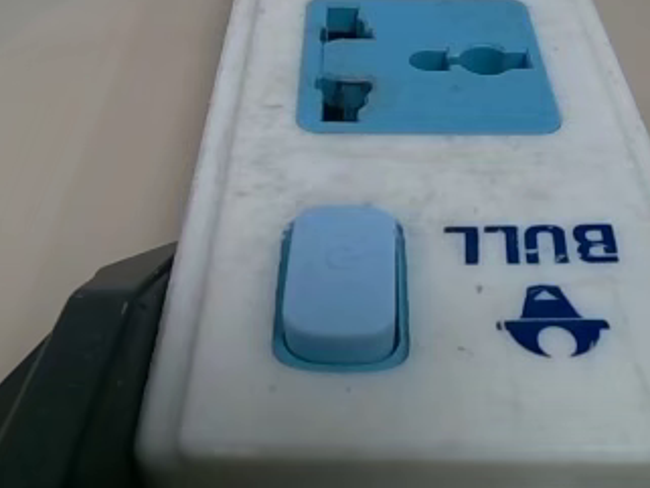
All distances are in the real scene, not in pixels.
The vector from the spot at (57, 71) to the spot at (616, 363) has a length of 138 mm.
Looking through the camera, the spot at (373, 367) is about 74 mm away.
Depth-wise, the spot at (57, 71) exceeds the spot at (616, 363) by 98 mm.
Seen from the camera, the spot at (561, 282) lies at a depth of 80 mm.
